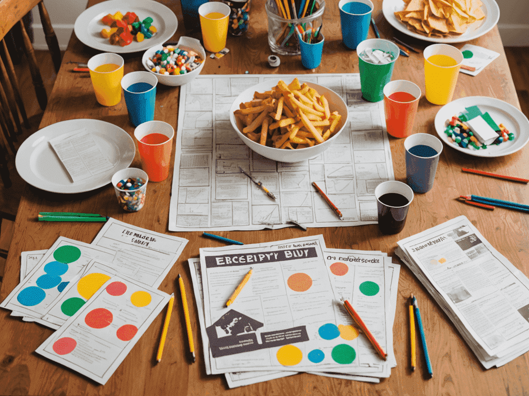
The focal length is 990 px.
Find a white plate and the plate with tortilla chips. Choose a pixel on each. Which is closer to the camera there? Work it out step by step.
White plate: pixel (54, 169), depth ≈ 199.6 cm
Plate with tortilla chips: pixel (441, 10), depth ≈ 237.9 cm
Depths: 199.6 < 237.9
Answer: white plate
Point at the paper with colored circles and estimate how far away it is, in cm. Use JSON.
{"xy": [104, 327], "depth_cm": 171.8}
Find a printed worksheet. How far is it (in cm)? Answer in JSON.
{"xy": [290, 183], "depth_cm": 197.9}
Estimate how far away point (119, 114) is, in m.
2.14
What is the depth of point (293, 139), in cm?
197.4
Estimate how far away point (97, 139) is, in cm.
207.4
